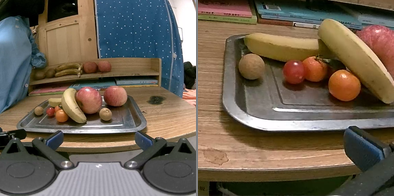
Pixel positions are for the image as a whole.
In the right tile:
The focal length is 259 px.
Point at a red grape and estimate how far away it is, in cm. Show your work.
Position in the image: (294, 72)
Endpoints: (293, 60), (293, 84)
Size in pixels = 84 − 60 = 24 px
Physical size ≈ 2.4 cm
Distance = focal length × physical size / size in pixels = 259 × 2.4 / 24 = 25.9 cm
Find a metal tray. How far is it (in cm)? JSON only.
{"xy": [251, 118], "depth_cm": 18.3}
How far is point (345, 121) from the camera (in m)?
0.190
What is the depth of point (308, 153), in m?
0.174
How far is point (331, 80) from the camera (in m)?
0.244
